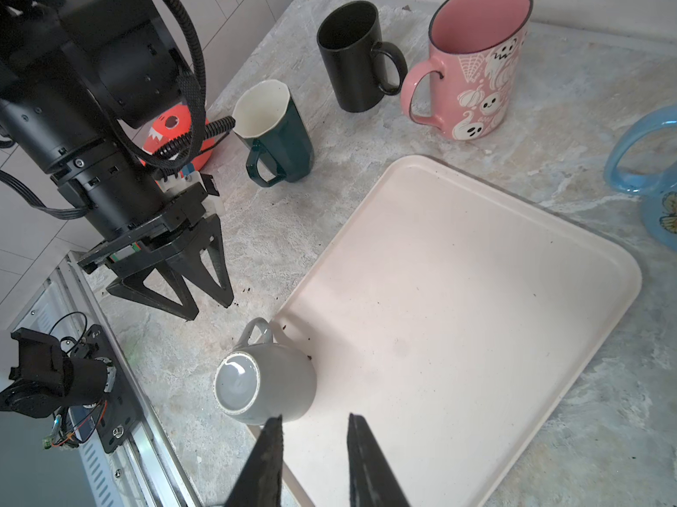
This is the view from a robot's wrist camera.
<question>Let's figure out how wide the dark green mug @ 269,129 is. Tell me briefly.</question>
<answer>Roughly 3.2 in.</answer>
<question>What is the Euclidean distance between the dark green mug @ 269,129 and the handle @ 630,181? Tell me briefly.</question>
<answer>Roughly 14.6 in.</answer>
